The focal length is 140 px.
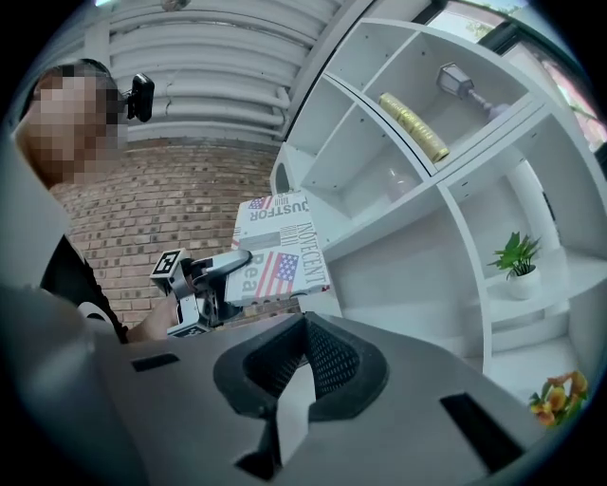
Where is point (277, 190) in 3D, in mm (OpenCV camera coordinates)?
(-166, -323, 846)

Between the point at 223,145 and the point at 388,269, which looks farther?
the point at 223,145

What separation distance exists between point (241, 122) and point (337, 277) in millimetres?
1481

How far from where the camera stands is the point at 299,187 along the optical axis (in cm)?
61.1

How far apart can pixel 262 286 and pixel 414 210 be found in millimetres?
388

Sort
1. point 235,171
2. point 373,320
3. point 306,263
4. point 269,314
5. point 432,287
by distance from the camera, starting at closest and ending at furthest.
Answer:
point 306,263 → point 432,287 → point 373,320 → point 269,314 → point 235,171

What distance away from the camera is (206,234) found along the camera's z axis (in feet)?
2.410

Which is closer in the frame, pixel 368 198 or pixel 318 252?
pixel 318 252

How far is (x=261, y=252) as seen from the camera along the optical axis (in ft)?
0.807

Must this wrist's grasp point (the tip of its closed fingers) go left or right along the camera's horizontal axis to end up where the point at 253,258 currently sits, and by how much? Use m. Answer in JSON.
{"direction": "left", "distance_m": 0.081}

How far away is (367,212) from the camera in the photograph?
599 millimetres

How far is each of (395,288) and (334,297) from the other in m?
0.357

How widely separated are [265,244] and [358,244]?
1.321 ft

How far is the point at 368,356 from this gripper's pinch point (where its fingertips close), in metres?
0.066

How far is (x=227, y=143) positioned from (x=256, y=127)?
302 mm

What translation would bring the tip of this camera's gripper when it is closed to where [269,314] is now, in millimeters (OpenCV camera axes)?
(-186, 350, 636)

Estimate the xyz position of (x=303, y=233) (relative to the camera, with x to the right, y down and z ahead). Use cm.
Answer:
(-0.2, -1.6, 26.3)

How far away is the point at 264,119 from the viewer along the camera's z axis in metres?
0.970

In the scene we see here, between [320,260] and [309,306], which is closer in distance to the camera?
[320,260]

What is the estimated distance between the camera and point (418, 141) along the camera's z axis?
199mm

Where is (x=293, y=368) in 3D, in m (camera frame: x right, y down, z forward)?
(-0.008, 0.092, 0.085)

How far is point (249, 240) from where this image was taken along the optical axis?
266 mm

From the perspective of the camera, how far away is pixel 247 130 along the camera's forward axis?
3.506 ft

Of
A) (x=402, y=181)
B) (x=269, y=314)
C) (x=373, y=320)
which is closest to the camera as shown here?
(x=402, y=181)

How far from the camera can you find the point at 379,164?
0.510 metres

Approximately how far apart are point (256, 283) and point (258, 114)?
4.517 ft

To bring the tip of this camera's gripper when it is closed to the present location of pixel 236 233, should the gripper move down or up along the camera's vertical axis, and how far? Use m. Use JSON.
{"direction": "up", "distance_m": 0.071}
